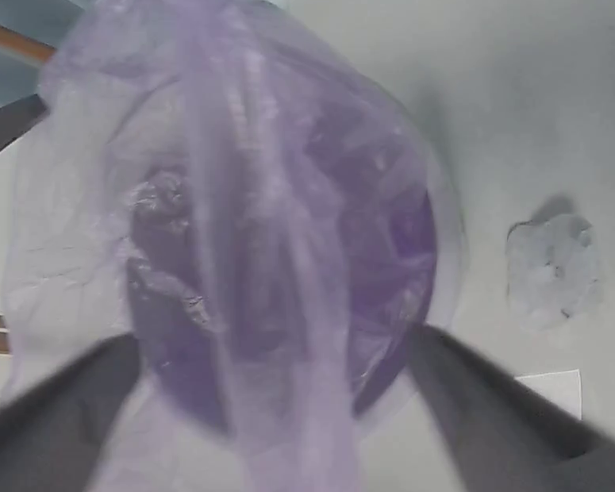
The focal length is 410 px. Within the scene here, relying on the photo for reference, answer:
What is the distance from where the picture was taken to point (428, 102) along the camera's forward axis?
40.8 cm

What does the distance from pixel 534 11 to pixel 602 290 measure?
277mm

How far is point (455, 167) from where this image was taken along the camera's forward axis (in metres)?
0.40

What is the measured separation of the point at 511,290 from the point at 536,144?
0.14 metres

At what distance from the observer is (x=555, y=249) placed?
0.34 metres

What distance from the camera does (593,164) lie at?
1.079 ft

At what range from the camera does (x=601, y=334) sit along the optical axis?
1.068 feet

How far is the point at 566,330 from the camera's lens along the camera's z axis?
0.34m

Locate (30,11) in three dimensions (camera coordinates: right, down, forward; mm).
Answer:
(-436, -341, 481)

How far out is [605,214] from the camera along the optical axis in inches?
12.81

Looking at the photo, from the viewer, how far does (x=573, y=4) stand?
0.33 metres

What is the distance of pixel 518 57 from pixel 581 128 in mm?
95

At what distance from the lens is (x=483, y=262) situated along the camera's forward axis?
1.251 feet

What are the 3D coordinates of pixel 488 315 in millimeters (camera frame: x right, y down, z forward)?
(167, 70, 378)

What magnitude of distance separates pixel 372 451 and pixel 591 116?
39.2 cm

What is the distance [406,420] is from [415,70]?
14.46 inches

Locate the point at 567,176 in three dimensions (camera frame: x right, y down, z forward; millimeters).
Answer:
(239, -52, 342)

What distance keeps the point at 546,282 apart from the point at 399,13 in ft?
1.08
